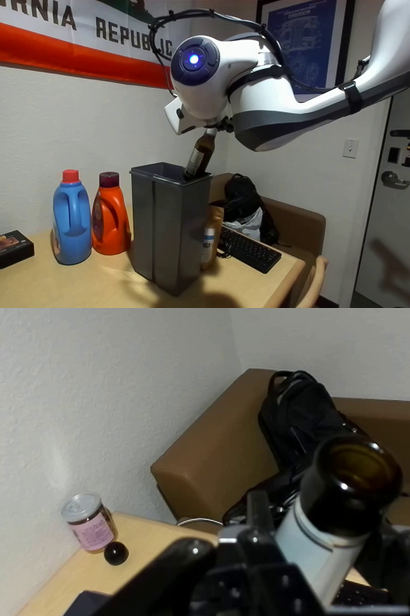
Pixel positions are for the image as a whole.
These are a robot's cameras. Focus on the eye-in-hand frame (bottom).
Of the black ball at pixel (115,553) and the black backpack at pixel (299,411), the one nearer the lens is the black ball.
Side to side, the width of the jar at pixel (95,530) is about 8.3 cm.
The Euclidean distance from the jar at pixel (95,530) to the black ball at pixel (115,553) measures 6.8 cm.
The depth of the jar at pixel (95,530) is 87.2 cm.
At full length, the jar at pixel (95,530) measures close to 13.0 cm.
